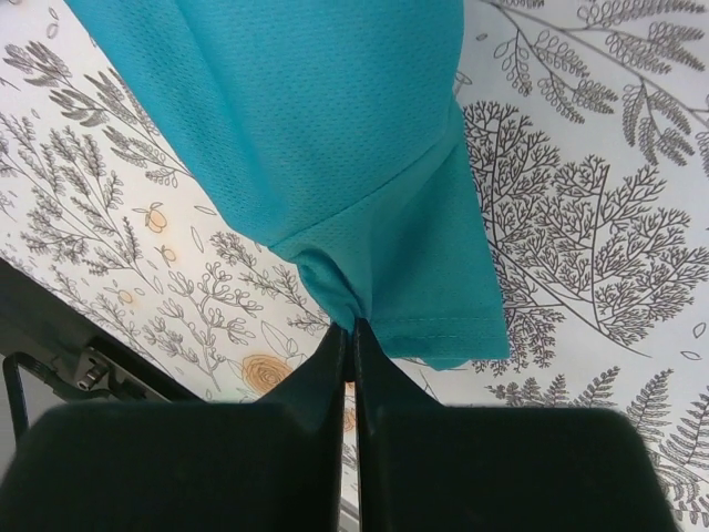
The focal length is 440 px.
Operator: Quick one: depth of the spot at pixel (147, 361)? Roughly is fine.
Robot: 0.29 m
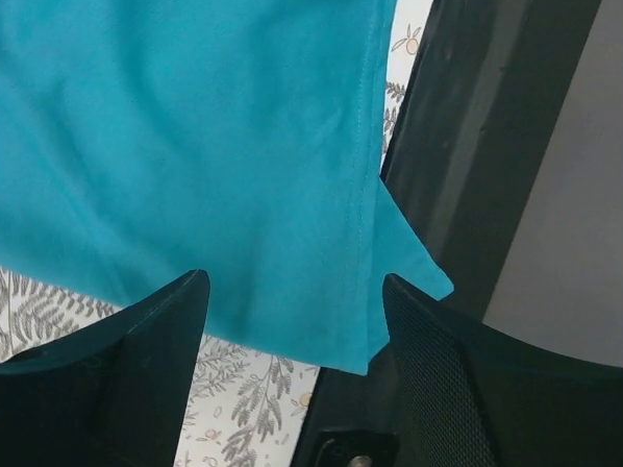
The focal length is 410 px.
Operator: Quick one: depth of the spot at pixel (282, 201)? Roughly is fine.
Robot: 0.23 m
